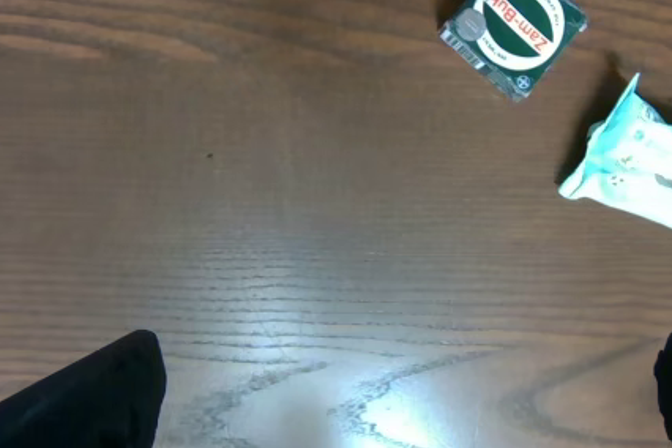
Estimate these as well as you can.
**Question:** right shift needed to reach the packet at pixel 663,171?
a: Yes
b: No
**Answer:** a: Yes

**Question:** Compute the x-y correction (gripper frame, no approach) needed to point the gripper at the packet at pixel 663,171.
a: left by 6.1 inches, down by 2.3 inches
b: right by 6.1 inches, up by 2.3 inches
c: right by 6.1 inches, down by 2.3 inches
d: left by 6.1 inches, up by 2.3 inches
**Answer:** c: right by 6.1 inches, down by 2.3 inches

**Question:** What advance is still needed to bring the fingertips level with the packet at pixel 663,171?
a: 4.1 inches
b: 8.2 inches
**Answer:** b: 8.2 inches

